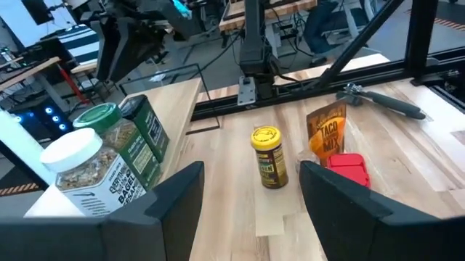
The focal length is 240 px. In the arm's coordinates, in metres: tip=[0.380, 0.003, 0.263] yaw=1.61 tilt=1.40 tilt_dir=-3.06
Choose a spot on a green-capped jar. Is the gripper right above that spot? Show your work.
Green-capped jar: pixel (117, 130)
Spot straight below the gripper: below the picture
Gap right in the picture ≈ -0.136 m
Gap up in the picture ≈ 0.122 m
Picture right, in the arm's axes = (cos(yaw), sin(yaw)) = (cos(1.61), sin(1.61)) = (-0.039, 0.999)
Picture up, in the arm's axes = (-sin(yaw), cos(yaw)) = (-0.999, -0.039)
Move = gap right * picture right + gap up * picture up = -0.136 * (-0.039, 0.999) + 0.122 * (-0.999, -0.039) = (-0.117, -0.141) m
Goal = tip + move = (0.380, 0.003) + (-0.117, -0.141) = (0.263, -0.138) m
Length of the move = sqrt((-0.117)^2 + (-0.141)^2) = 0.183 m
Lined up (within 0.02 m)? 0.183 >= 0.02, so no
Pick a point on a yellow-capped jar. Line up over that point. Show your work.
Yellow-capped jar: pixel (265, 137)
Spot straight below the gripper: below the picture
Gap right in the picture ≈ 0.005 m
Gap up in the picture ≈ 0.230 m
Picture right, in the arm's axes = (cos(yaw), sin(yaw)) = (cos(1.61), sin(1.61)) = (-0.039, 0.999)
Picture up, in the arm's axes = (-sin(yaw), cos(yaw)) = (-0.999, -0.039)
Move = gap right * picture right + gap up * picture up = 0.005 * (-0.039, 0.999) + 0.230 * (-0.999, -0.039) = (-0.230, -0.004) m
Goal = tip + move = (0.380, 0.003) + (-0.230, -0.004) = (0.150, -0.001) m
Length of the move = sqrt((-0.230)^2 + (-0.004)^2) = 0.230 m
Already lined up (within 0.02 m)? 0.230 >= 0.02, so no
